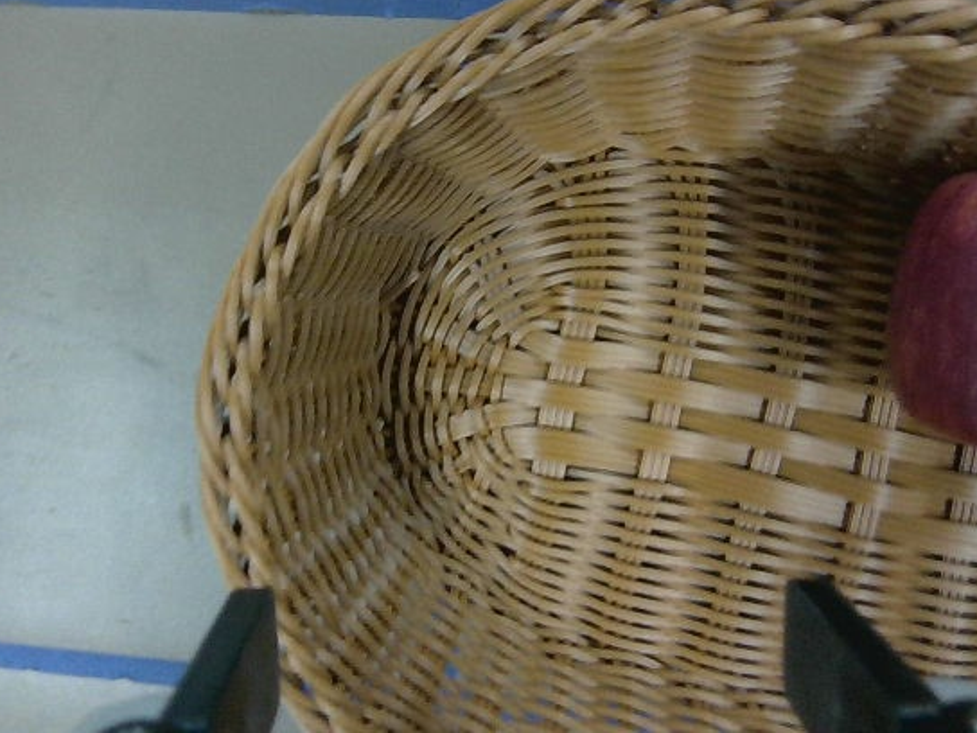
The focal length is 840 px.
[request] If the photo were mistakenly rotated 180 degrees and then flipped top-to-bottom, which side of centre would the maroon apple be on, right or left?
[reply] left
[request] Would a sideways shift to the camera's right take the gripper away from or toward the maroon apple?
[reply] toward
